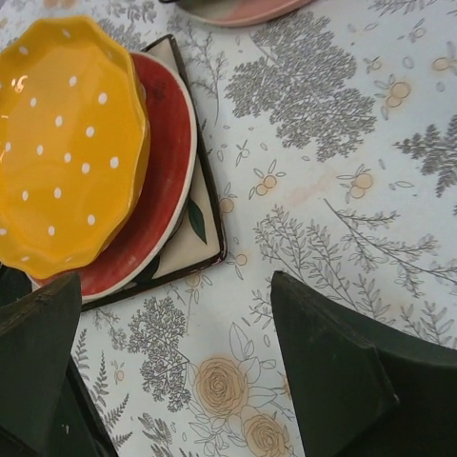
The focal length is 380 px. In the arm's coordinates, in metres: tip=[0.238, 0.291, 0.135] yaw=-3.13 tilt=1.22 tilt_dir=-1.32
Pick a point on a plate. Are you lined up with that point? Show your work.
Plate: at (152, 223)
Going straight down, the gripper lands at: (277, 303)
Gap right in the image ≈ -0.080 m
Gap up in the image ≈ 0.061 m
Image right, in the arm's axes = (cos(yaw), sin(yaw)) = (cos(-3.13), sin(-3.13)) = (-1.000, -0.012)
Image up, in the arm's axes = (-sin(yaw), cos(yaw)) = (0.012, -1.000)
Move = gap right × image right + gap up × image up = -0.080 × (-1.000, -0.012) + 0.061 × (0.012, -1.000) = (0.081, -0.060) m
Goal = tip + move = (0.238, 0.291) + (0.081, -0.060) = (0.319, 0.231) m
Distance to move = √(0.081² + (-0.060)²) = 0.101 m
Lined up (within 0.02 m)? 0.101 ≥ 0.02, so no
